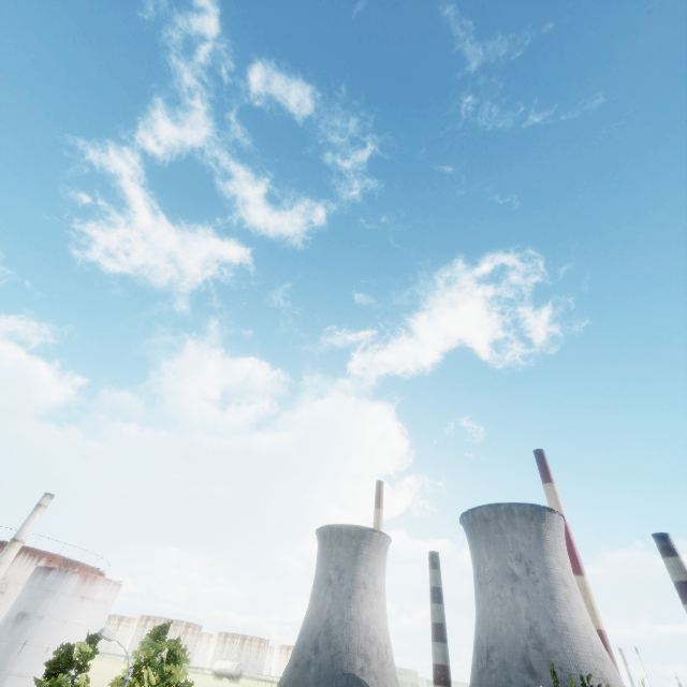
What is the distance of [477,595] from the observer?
255 feet

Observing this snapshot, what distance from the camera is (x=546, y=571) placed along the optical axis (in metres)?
72.2

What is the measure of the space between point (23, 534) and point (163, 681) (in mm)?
45996

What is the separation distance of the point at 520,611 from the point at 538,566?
978 centimetres

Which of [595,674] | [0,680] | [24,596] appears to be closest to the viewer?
[0,680]

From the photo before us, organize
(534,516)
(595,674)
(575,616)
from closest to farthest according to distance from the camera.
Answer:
(595,674) → (575,616) → (534,516)

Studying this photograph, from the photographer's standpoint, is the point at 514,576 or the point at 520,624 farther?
the point at 514,576

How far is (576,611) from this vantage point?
6812cm

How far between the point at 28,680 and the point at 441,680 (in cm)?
7892

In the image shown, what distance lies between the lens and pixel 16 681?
144 feet

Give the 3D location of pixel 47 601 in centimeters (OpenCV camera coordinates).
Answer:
(-4227, 3690, 4909)

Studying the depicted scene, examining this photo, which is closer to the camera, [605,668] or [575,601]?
[605,668]

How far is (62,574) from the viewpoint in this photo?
5134 centimetres

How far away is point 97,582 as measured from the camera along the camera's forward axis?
52969mm

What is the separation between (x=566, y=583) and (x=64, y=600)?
296 ft

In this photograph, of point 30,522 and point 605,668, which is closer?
point 30,522

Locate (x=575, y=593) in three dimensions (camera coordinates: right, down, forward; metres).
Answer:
(48.21, 51.77, 71.25)

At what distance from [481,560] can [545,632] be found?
1682cm

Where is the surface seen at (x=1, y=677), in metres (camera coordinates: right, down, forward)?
(-43.39, 42.44, 43.59)

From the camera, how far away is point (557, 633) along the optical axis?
210 ft

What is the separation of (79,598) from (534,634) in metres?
77.9

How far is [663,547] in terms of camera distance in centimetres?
6912

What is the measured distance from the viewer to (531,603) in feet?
224
